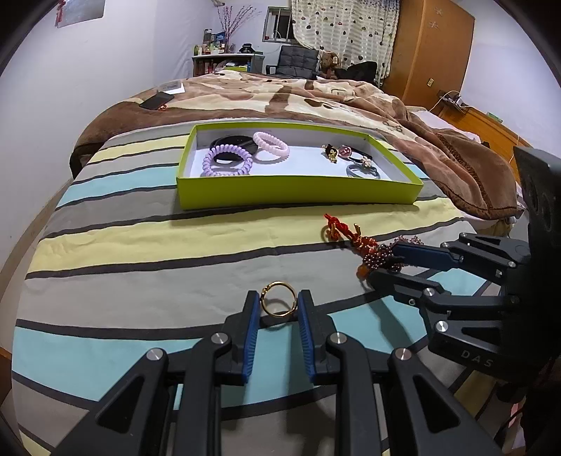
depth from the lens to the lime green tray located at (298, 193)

Approx. 19.3 cm

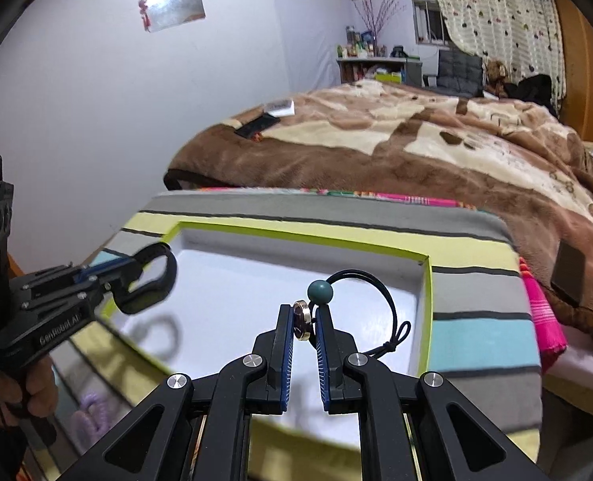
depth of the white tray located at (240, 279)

Approx. 23.4 cm

